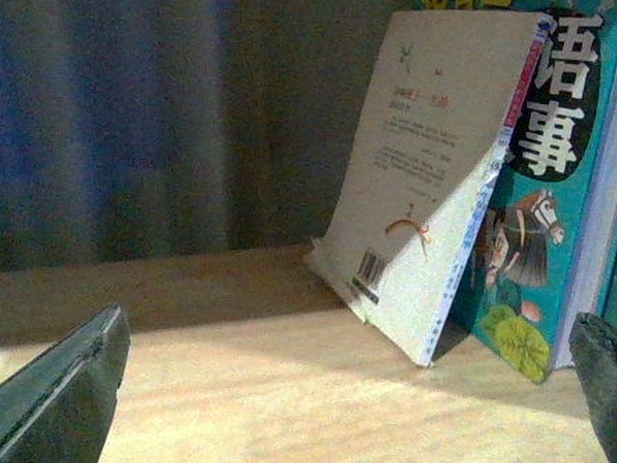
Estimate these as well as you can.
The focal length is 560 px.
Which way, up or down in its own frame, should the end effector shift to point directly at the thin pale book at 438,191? down
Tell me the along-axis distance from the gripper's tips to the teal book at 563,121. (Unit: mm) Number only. 185
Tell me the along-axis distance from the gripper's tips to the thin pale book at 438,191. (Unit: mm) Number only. 212
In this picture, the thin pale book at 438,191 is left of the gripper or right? right
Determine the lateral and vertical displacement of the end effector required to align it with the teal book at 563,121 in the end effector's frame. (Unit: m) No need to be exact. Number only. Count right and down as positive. [+0.12, +0.03]
